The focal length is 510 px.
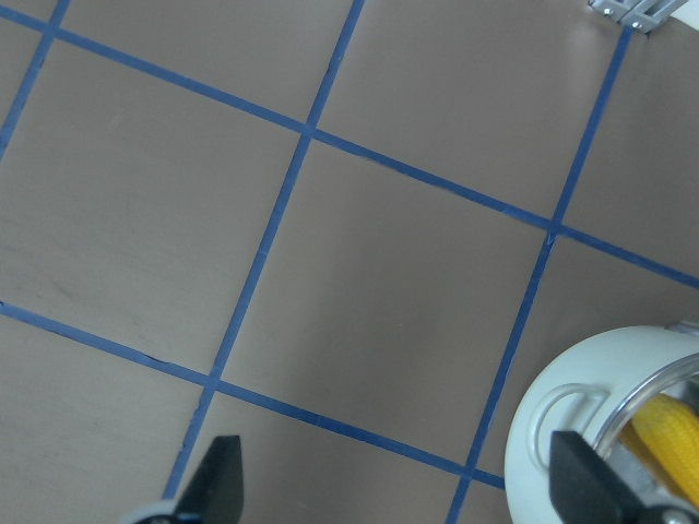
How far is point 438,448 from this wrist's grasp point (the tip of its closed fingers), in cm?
31.7

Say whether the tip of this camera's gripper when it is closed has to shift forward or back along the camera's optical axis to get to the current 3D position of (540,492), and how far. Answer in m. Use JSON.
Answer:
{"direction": "forward", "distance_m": 0.232}

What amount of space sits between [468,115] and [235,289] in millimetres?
264

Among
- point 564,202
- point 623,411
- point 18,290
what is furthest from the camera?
point 564,202

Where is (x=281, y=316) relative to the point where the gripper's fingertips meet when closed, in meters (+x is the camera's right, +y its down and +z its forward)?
(-0.076, -0.010, 0.284)

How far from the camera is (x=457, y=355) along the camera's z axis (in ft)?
1.496

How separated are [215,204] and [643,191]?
0.398 metres

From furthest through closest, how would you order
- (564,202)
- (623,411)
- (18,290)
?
(564,202) > (18,290) > (623,411)

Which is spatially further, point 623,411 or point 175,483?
point 175,483

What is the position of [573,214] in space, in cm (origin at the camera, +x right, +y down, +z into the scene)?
(20.5, -4.4, 47.1)

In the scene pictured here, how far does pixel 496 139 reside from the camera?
0.467 meters

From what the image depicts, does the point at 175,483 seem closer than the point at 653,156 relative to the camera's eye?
Yes

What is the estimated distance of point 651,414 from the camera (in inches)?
15.27

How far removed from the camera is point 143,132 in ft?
1.442

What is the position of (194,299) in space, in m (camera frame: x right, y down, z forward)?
(-0.138, 0.033, 0.438)

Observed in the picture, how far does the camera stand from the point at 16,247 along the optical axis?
0.427m

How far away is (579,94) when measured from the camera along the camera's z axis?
47.6 centimetres

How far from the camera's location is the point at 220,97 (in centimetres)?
44.7

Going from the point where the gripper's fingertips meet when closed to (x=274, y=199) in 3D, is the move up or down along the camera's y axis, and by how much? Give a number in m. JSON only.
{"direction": "up", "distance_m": 0.113}

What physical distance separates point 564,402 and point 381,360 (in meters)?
0.152

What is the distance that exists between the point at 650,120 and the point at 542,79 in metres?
0.113

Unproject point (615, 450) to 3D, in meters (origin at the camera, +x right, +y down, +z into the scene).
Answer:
(0.227, 0.165, 0.438)

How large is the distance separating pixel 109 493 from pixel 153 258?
0.665ft

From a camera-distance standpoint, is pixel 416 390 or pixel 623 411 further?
pixel 416 390

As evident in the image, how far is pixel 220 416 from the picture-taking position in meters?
0.436

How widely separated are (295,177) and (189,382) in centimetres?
20.1

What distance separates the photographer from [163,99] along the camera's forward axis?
1.451 ft
